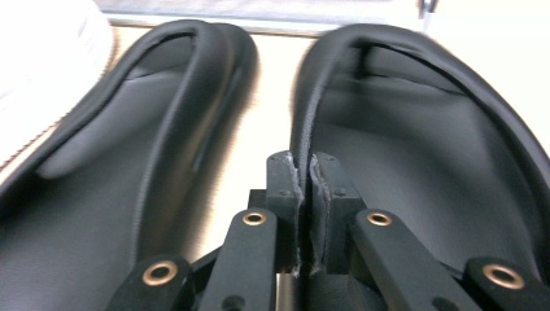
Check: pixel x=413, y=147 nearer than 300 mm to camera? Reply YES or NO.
YES
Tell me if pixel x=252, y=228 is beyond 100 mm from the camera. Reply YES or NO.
NO
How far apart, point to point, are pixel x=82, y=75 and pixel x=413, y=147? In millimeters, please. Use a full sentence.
The segment joining pixel x=82, y=75 and pixel x=413, y=147 has a length of 253 mm.
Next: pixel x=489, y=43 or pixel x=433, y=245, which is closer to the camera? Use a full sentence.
Of the two, pixel x=489, y=43 and pixel x=433, y=245, the one nearest the camera is pixel x=433, y=245.
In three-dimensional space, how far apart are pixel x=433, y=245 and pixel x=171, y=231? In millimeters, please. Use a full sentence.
Measured in 3D, the distance from pixel x=433, y=245 to pixel x=171, y=231 is 115 mm.
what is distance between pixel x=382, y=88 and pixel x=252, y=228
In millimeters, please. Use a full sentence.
The Euclidean distance from pixel x=382, y=88 to pixel x=252, y=228 measures 158 mm.
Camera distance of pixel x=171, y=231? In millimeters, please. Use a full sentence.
Pixel x=171, y=231 is at a depth of 132 mm.
